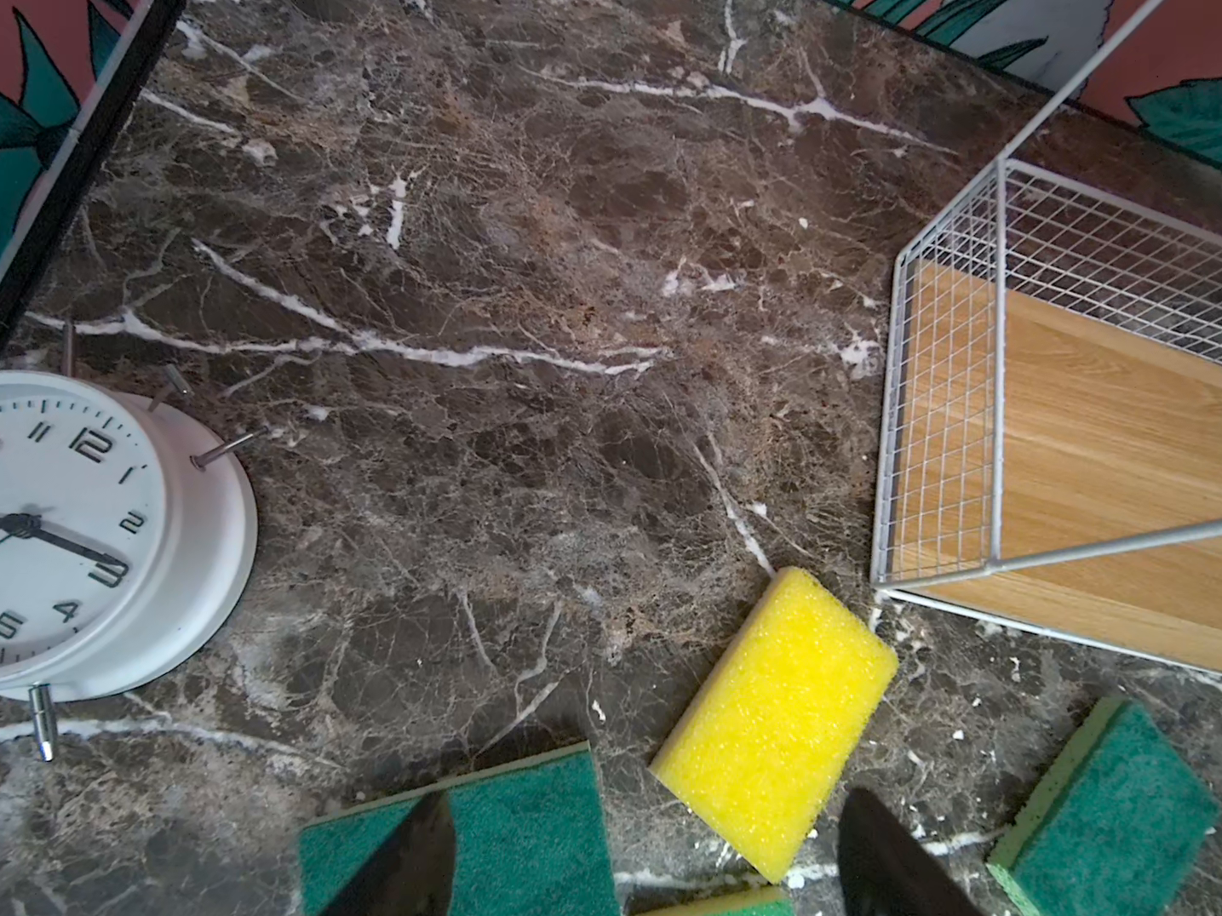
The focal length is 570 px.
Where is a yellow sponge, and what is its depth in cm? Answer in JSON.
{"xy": [763, 739], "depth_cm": 26.1}
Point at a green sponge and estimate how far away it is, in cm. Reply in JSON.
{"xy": [1098, 849], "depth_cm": 28.3}
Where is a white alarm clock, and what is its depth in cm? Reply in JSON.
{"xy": [48, 541], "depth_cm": 19.9}
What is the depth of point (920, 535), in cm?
30.7
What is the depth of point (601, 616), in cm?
27.8
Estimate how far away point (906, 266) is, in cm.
35.4
